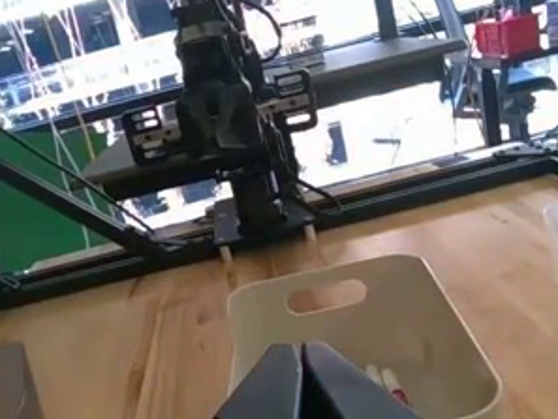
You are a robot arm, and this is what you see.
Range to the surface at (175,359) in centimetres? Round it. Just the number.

53

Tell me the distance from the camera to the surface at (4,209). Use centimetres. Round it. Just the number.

92

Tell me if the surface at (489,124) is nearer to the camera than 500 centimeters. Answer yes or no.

yes

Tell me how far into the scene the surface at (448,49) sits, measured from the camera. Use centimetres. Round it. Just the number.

130

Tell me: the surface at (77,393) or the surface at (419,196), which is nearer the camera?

surface at (77,393)

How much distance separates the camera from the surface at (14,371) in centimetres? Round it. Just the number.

43

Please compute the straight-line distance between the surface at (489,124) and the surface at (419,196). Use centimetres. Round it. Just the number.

230

